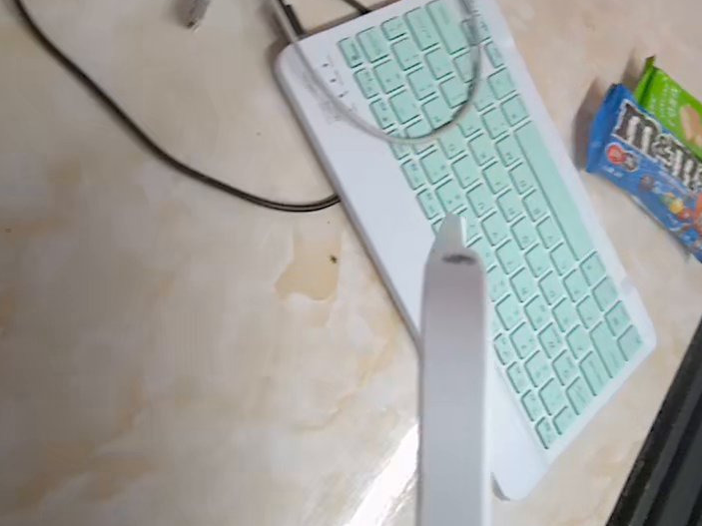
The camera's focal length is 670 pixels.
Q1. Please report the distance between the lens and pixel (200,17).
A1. Somewhere near 32 cm.

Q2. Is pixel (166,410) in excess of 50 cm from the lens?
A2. no

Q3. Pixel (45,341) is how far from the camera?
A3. Maybe 28 cm.

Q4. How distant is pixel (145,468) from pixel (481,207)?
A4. Around 20 cm, point to point.

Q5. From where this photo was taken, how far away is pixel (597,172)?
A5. The camera is 40 cm from pixel (597,172).

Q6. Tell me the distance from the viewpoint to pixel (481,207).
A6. 36 cm.

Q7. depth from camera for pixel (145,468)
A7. 29 cm.

